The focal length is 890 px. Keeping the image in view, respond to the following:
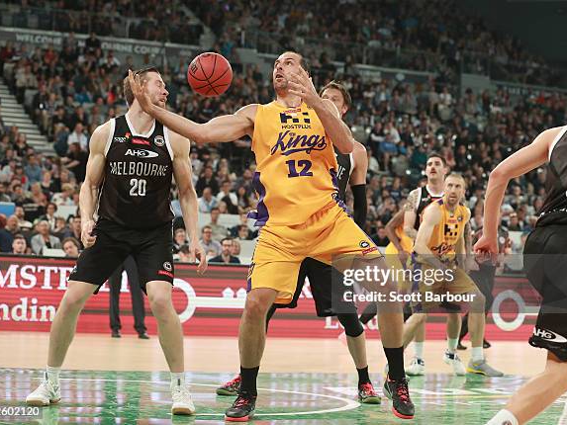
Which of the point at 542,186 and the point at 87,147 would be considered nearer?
the point at 87,147

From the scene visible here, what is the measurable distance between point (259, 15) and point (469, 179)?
388 inches

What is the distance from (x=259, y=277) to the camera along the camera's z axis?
6085 mm

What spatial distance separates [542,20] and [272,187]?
33062 millimetres

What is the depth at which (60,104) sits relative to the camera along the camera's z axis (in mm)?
21633

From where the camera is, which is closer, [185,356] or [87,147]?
[185,356]

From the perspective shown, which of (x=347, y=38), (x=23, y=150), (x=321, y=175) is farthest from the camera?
(x=347, y=38)

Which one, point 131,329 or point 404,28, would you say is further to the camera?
point 404,28

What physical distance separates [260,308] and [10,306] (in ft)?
29.5

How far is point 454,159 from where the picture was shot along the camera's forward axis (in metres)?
26.3

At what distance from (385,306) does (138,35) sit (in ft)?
67.9

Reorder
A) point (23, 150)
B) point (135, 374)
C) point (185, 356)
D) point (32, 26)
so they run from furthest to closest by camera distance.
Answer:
1. point (32, 26)
2. point (23, 150)
3. point (185, 356)
4. point (135, 374)

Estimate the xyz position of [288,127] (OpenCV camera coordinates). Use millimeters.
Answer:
(35, -608, 6321)

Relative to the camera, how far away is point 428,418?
21.3ft

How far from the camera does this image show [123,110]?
72.3 feet

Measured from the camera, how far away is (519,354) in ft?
43.1

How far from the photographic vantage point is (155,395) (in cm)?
718

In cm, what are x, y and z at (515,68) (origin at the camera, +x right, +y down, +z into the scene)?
(845, -525, 3253)

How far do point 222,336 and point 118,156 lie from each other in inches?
332

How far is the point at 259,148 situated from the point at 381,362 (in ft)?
18.5

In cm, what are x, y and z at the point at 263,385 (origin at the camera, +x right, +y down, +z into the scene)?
(-18, 160, 819)

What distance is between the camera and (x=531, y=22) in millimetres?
36888

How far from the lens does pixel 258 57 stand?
27292 mm
